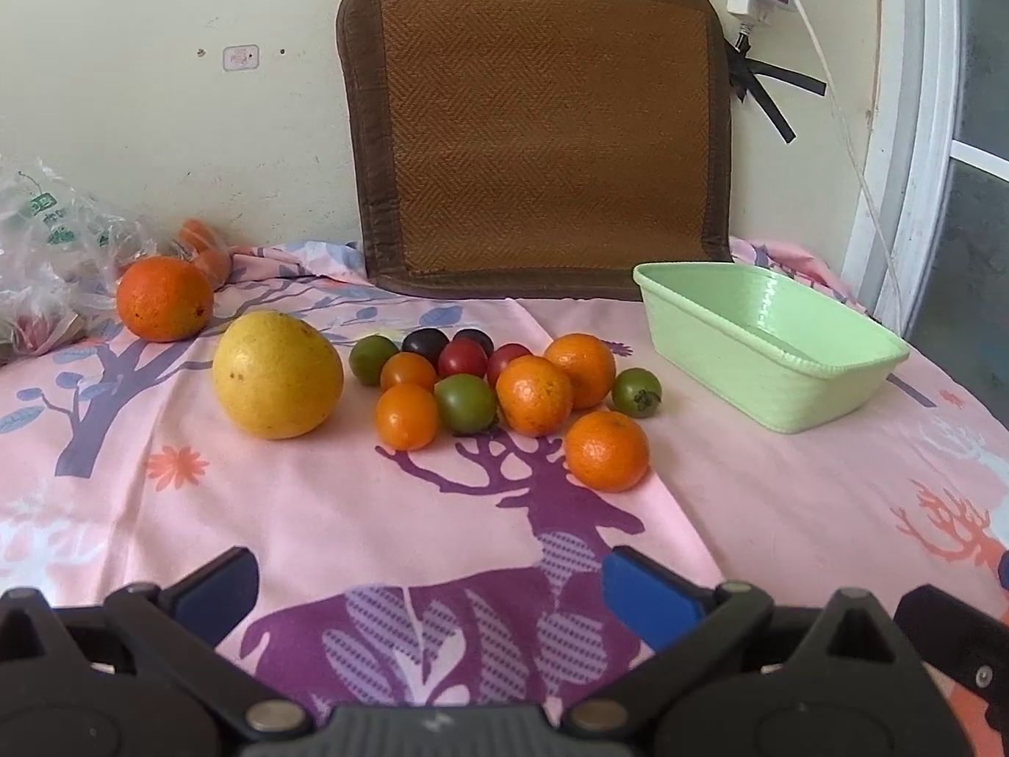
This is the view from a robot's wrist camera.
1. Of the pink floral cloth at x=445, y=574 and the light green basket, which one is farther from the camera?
The light green basket.
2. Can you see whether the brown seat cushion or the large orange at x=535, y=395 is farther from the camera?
The brown seat cushion.
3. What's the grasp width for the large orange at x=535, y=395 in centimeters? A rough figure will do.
4 centimeters.
